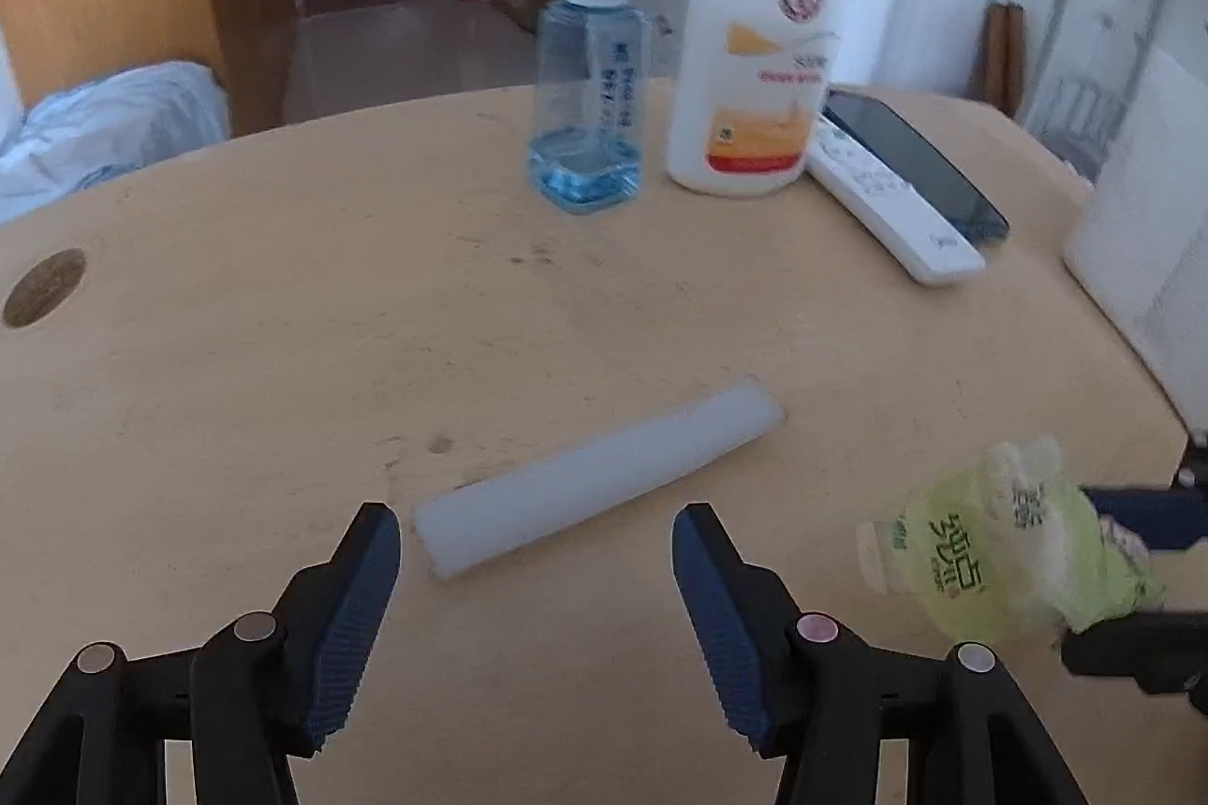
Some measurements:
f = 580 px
### After turning the image 90 degrees clockwise, is the remote above or below the small blue bottle at (595, 40)?
1: below
2: above
1

### Which way does the remote travel if it's shoved inward, toward the photo's middle, left or right?
1: right
2: left
2

### Reading the picture as a north-up map, is the small blue bottle at (595, 40) further south than the remote?
1: yes
2: no
2

